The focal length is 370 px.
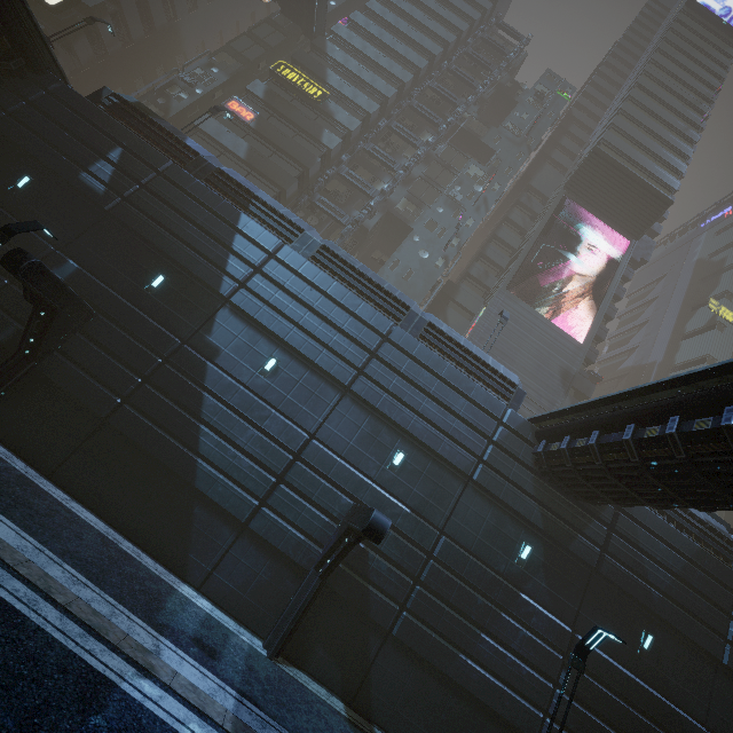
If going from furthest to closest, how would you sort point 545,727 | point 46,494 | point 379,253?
1. point 379,253
2. point 545,727
3. point 46,494

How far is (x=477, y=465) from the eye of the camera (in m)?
14.9

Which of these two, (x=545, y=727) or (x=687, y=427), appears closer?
(x=687, y=427)

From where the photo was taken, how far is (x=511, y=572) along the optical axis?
45.3 ft

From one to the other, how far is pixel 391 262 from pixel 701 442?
26.1 m

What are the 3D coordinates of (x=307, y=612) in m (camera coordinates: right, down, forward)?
(-1.88, 7.84, 11.70)

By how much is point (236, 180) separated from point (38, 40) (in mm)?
9120

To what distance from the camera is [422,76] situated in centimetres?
3734

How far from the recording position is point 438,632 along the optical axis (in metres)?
12.5

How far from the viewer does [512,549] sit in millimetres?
14070

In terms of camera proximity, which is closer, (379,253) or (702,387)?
(702,387)

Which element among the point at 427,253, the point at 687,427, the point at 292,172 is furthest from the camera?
the point at 427,253

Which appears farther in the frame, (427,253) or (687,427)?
(427,253)

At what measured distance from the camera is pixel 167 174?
51.6 feet

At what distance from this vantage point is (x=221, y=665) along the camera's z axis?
873 centimetres

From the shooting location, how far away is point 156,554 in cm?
1169

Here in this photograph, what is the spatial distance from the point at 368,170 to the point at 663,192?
28.7m

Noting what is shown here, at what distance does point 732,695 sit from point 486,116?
2099 inches

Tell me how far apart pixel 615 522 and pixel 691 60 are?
200ft

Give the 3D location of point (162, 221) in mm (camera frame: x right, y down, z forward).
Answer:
(-8372, -5933, 15008)

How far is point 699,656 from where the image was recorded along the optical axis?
14281 mm

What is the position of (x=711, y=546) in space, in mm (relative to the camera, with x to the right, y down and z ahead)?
(15281, 7983, 16219)

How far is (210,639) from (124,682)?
360cm
